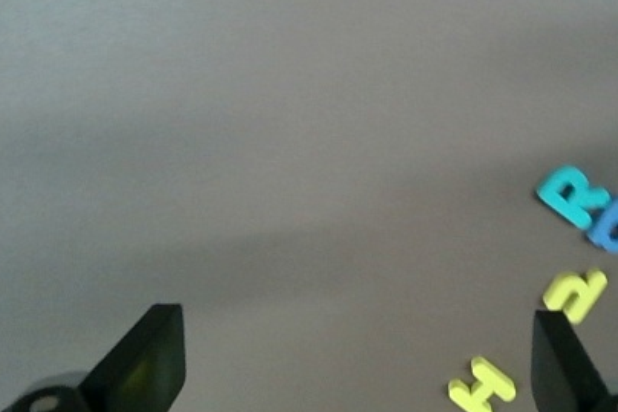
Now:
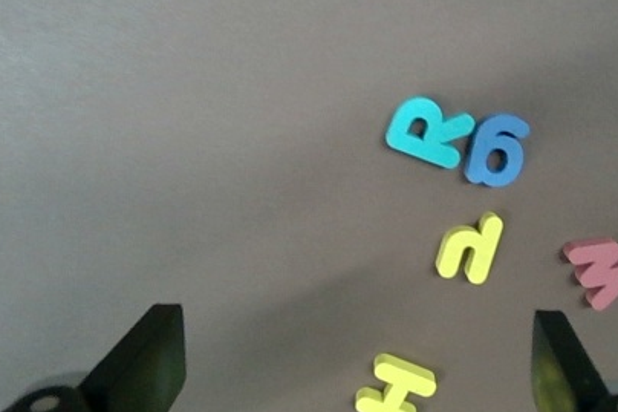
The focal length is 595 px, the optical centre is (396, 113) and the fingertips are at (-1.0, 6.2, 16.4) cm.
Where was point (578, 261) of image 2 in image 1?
out of view
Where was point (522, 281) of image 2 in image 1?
[606, 329]
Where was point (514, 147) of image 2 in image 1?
out of view
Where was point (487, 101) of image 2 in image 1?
out of view
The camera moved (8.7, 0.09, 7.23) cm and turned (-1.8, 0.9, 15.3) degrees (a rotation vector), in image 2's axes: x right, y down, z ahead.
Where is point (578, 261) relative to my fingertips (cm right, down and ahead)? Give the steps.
In image 1: out of view, so can't triangulate
Depth by eye ≈ 27.7 cm
Right of the camera = (x − centre x) × depth / focal length = (578 − 396) × 27.7 / 595 = 8.5 cm
Down from the camera = (y − centre y) × depth / focal length = (261 − 113) × 27.7 / 595 = 6.9 cm
From the fingertips = (right, down, depth) − fingertips = (8.5, 6.9, 27.7) − (-1.0, 6.2, 16.4) = (9.5, 0.7, 11.3) cm
Would the fingertips close on that exact spot? no
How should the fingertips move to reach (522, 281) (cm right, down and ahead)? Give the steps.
In image 1: (606, 329)
Lens distortion: small
With the camera's turn undone = (606, 329) rotated by (1.8, -0.9, -15.3) degrees = (640, 247)
Disparity in x = 640 − 522 = 118 px
Pixels from centre = 640 − 396 = 244 px
Depth = (focal length × move right − pixels from centre × move ahead) / disparity = (595 × 8.7 − 244 × 7.23) / 118 = (5176.5 − 1764.12) / 118 = 3412.38 / 118 = 28.9 cm
Right of the camera = (x − centre x) × depth / focal length = (522 − 396) × 28.9 / 595 = 6.1 cm
Down from the camera = (y − centre y) × depth / focal length = (281 − 113) × 28.9 / 595 = 8.2 cm
From the fingertips = (right, down, depth) − fingertips = (6.1, 8.2, 28.9) − (-1.0, 6.2, 16.4) = (7.1, 2.0, 12.5) cm
Would the fingertips close on that exact spot? no
